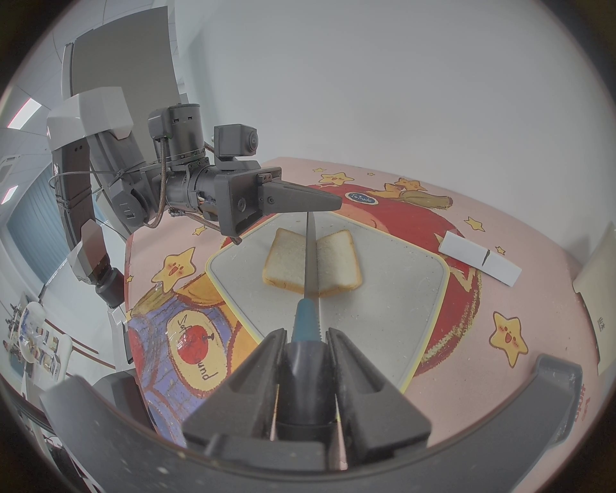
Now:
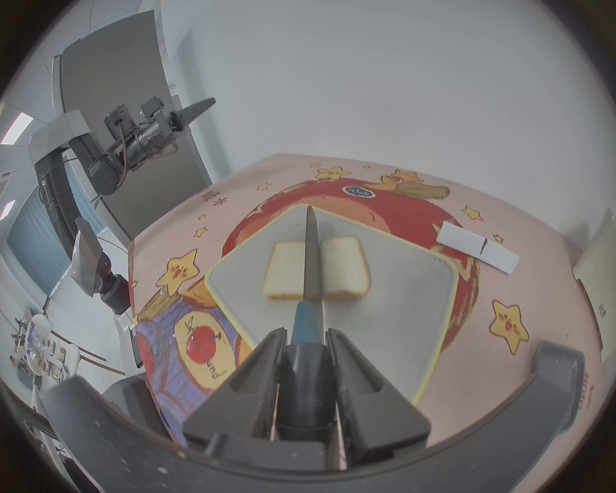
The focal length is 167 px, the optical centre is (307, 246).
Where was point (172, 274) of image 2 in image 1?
[168, 271]
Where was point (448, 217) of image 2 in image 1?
[450, 227]
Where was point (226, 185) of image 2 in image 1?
hidden
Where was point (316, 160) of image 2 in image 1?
[320, 165]
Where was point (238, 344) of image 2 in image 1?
[231, 346]
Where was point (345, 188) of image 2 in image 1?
[348, 194]
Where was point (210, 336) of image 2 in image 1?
[202, 336]
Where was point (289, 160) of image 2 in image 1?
[293, 164]
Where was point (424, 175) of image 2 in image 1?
[428, 185]
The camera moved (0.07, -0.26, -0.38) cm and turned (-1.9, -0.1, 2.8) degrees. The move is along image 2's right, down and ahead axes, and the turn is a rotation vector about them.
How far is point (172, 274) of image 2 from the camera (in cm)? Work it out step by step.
In image 1: (168, 271)
Lens distortion: too large to triangulate
Depth ≈ 21.6 cm
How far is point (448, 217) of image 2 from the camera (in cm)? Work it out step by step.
In image 1: (450, 227)
Lens distortion: too large to triangulate
Depth ≈ 21.7 cm
